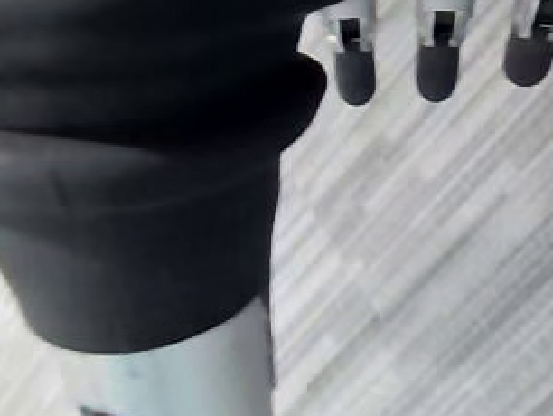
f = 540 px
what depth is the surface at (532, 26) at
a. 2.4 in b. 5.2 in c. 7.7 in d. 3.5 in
b.
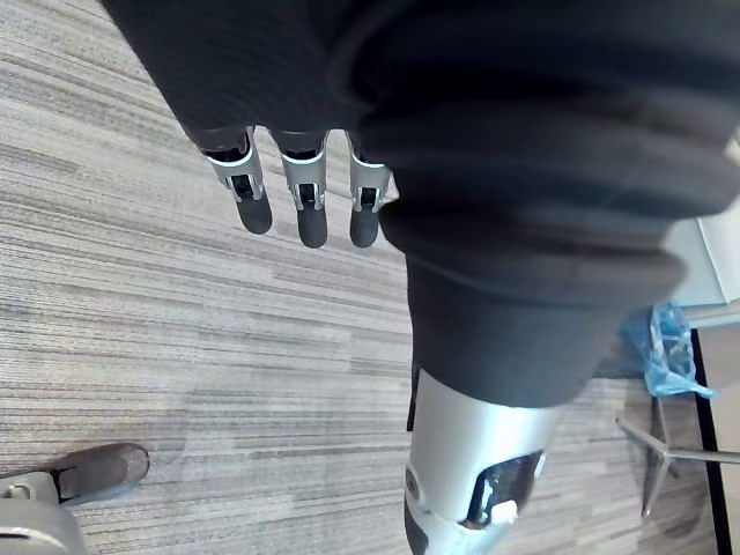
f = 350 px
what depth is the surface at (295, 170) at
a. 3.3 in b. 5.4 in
b.
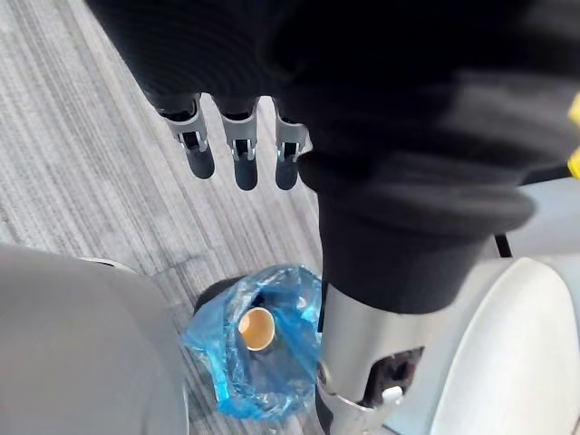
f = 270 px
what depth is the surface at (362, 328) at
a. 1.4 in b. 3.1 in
b.
